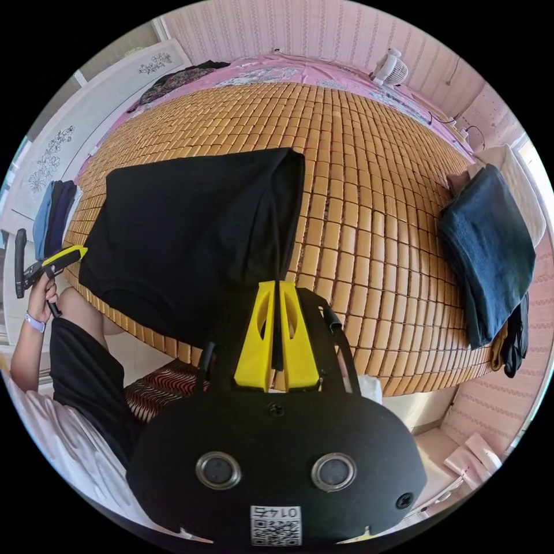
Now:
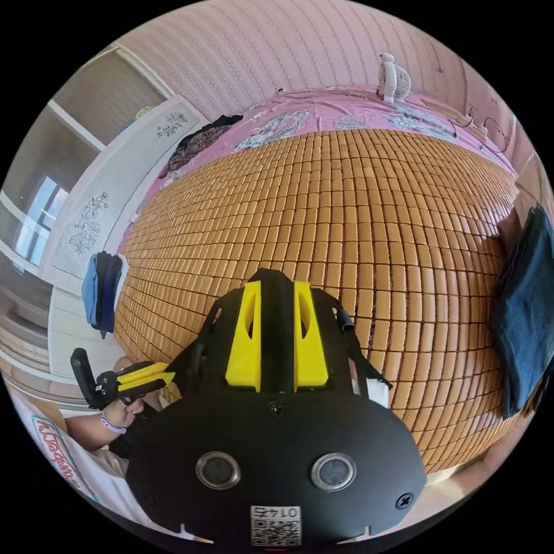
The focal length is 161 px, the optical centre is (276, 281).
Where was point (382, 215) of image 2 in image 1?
[342, 139]
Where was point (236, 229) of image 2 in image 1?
[206, 136]
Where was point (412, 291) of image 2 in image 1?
[363, 186]
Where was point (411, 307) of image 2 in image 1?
[362, 196]
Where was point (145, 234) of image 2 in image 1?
[104, 159]
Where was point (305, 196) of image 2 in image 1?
[277, 117]
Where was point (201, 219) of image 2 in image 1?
[171, 133]
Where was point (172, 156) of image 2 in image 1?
[146, 92]
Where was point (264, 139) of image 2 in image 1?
[247, 81]
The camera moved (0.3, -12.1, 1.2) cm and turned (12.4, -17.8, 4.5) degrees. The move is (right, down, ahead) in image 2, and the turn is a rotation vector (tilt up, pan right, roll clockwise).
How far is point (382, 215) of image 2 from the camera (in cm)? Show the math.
In image 1: (342, 139)
Lens distortion: too large to triangulate
Depth by eye ≈ 20.6 cm
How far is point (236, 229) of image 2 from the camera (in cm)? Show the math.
In image 1: (206, 136)
Lens distortion: too large to triangulate
Depth by eye ≈ 30.5 cm
